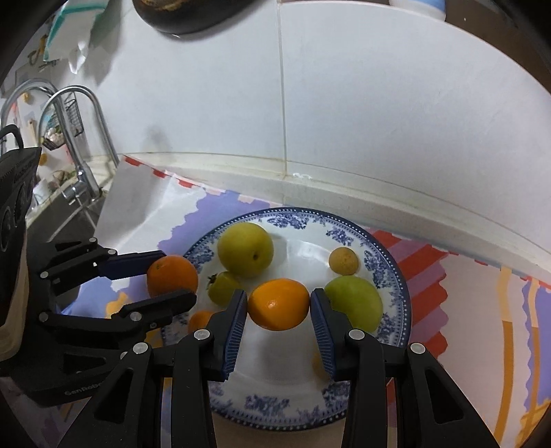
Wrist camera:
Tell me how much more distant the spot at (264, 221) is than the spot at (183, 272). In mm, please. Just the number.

93

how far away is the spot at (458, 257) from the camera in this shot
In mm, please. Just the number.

177

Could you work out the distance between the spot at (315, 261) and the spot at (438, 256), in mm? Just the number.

142

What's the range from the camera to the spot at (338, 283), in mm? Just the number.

136

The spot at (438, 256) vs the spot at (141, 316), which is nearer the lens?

spot at (141, 316)

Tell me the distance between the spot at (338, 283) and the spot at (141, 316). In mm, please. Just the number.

125

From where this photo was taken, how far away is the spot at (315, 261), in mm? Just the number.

199

